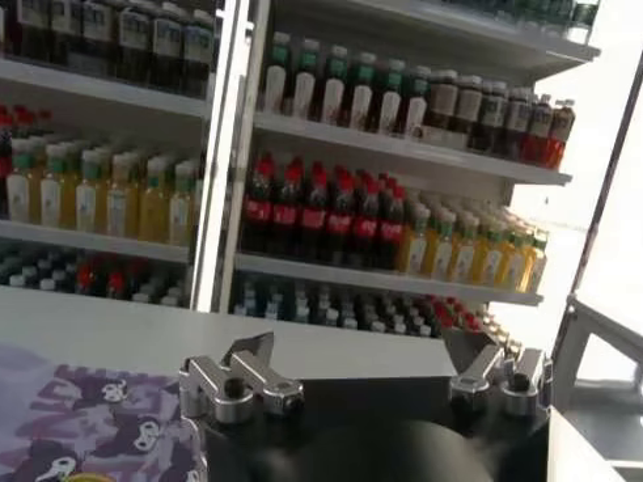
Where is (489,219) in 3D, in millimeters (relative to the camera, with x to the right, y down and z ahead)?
(482, -62, 1199)

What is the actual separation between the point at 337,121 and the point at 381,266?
0.408 m

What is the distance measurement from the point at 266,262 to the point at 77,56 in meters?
0.646

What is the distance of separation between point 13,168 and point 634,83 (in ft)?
5.054

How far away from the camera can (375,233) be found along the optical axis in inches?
45.87

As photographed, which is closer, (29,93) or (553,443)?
(553,443)

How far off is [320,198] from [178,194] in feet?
1.157

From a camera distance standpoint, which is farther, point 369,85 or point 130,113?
point 130,113

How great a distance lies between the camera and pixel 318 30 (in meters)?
1.292

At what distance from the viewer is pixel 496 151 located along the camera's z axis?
117.5 centimetres

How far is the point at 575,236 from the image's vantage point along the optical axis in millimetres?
1757

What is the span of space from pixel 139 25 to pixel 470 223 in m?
0.960

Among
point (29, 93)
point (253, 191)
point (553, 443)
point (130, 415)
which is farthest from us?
point (29, 93)

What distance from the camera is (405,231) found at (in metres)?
1.165

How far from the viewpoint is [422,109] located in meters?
1.117

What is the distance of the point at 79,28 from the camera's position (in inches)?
40.59

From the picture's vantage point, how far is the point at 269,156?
1183mm

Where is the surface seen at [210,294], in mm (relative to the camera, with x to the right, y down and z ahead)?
(-258, 124, 1021)

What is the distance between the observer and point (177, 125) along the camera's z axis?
1377mm

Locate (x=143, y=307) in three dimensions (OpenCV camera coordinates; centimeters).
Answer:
(-23.4, 8.8, 58.3)

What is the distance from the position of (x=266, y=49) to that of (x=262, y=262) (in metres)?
0.532

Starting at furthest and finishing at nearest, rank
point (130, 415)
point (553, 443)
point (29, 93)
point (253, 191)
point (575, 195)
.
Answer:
point (575, 195) → point (29, 93) → point (253, 191) → point (553, 443) → point (130, 415)
